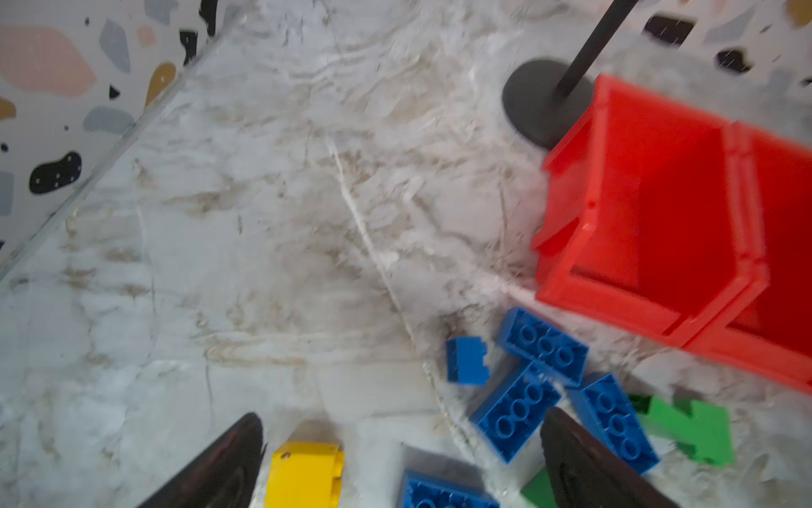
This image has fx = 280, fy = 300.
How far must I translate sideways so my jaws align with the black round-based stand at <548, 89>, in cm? 16.6 right
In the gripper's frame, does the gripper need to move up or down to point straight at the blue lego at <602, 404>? down
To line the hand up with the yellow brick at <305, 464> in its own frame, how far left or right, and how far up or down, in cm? 5.8 left, then 9.5 down
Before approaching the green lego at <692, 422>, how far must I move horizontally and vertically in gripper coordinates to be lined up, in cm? 21.9 right, then 10.2 down
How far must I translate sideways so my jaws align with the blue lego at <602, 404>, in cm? 16.1 right
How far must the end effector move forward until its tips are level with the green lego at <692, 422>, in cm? 7.7
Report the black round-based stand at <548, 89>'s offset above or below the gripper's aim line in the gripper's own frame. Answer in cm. 11.2 up
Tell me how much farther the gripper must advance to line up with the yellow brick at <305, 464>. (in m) 0.047
